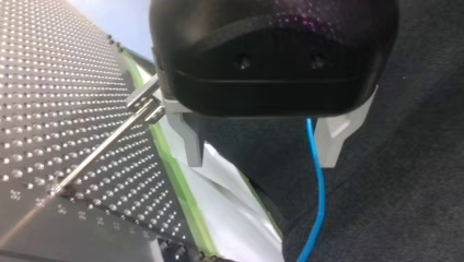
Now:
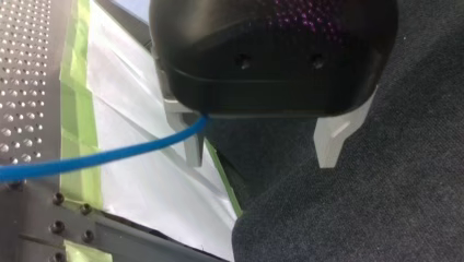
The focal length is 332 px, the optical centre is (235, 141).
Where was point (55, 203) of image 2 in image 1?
[200, 259]
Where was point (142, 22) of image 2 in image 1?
hidden
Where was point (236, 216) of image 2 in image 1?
[281, 239]
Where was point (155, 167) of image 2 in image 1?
[226, 210]
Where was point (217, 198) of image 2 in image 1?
[262, 224]
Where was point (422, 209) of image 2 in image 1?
[439, 226]
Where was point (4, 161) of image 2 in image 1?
[170, 235]
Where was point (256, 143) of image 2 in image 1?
[284, 170]
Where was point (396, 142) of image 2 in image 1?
[412, 172]
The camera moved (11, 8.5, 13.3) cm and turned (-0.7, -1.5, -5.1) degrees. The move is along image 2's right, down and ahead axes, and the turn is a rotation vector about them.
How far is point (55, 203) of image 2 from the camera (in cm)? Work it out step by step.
In image 1: (200, 259)
Lens distortion: small
Corrected for the turn = (200, 259) rotated by (0.7, 1.5, 5.1) degrees = (199, 251)
Shift in x = 199 − 55 = 144 px
Pixels from centre = 199 − 235 = -36 px
Depth = (focal length × move right − pixels from centre × move ahead) / shift = (332 × 11 − (-36) × 13.3) / 144 = (3652 − (-478.8)) / 144 = 4130.8 / 144 = 28.7 cm
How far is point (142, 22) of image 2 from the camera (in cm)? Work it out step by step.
In image 1: hidden, so can't triangulate
Depth ≈ 90.0 cm
